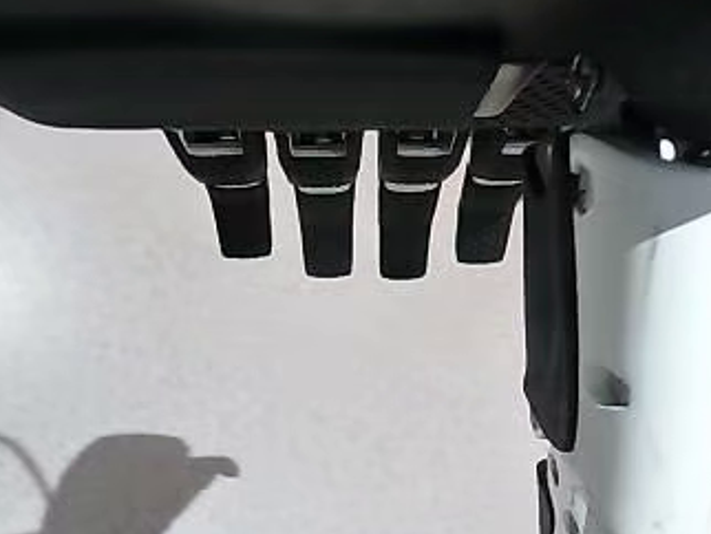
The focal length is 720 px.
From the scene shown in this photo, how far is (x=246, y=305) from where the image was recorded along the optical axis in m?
0.694

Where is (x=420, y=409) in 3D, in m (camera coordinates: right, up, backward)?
(0.064, -0.142, -0.701)

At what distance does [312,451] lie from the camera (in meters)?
0.642

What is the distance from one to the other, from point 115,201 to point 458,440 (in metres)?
0.405

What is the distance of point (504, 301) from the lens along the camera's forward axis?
0.801 meters

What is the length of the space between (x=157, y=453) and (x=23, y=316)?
0.539 ft

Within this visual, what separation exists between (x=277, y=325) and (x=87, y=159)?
0.245 meters

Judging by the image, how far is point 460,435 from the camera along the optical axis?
0.701 m

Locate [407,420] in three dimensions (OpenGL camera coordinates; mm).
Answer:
(51, -151, -690)

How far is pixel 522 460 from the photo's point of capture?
710mm

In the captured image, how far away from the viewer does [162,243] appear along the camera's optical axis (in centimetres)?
69.6

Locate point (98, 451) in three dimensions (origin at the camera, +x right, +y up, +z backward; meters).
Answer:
(-0.210, -0.152, -0.583)

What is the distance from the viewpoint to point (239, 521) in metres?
0.591

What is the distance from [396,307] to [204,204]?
222 mm

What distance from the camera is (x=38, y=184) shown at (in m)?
0.684

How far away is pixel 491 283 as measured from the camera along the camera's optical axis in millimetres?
807
